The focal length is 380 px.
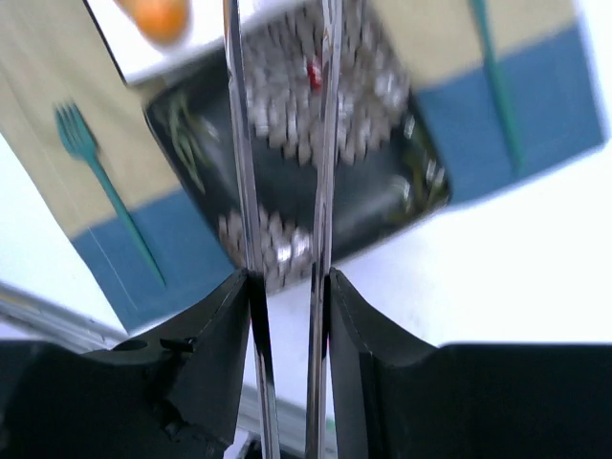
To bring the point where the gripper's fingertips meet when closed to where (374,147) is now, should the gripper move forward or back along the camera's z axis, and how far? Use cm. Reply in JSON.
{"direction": "forward", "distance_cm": 16.1}

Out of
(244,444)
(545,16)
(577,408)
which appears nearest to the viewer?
(577,408)

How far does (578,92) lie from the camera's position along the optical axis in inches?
11.91

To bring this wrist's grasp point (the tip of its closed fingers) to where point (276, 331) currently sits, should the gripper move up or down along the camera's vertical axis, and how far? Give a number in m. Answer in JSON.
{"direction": "down", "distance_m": 0.079}

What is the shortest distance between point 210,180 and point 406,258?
0.189 m

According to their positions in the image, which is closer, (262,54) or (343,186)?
(262,54)

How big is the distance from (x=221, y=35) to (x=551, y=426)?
0.317 m

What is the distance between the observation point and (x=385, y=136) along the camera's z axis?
306mm

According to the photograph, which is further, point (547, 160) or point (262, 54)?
point (547, 160)

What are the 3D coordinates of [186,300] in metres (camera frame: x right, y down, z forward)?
(-0.117, 0.064, 0.365)

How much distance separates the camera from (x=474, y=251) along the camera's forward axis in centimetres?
34.4

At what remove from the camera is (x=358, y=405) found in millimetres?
63

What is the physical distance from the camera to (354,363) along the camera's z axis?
69 millimetres

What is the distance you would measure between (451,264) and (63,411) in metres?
0.350

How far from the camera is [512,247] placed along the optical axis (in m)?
0.342

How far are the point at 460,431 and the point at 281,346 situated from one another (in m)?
0.361

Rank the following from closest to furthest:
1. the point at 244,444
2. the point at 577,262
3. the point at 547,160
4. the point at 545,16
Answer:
the point at 545,16 → the point at 547,160 → the point at 577,262 → the point at 244,444

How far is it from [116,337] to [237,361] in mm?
326

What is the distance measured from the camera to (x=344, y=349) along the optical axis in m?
0.085

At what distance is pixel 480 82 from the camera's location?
0.302 meters

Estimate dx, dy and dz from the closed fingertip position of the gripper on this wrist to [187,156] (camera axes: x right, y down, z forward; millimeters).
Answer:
(-91, -81, 157)

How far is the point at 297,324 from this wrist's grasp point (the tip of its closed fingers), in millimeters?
232

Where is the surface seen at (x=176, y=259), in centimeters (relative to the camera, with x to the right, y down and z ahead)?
(-12.2, 2.3, 35.3)

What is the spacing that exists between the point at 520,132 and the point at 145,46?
0.311m

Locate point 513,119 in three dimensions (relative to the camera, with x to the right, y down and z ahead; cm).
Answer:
(17.3, -9.7, 30.9)

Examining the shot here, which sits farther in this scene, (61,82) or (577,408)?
(61,82)

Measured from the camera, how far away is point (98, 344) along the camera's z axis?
0.382 meters
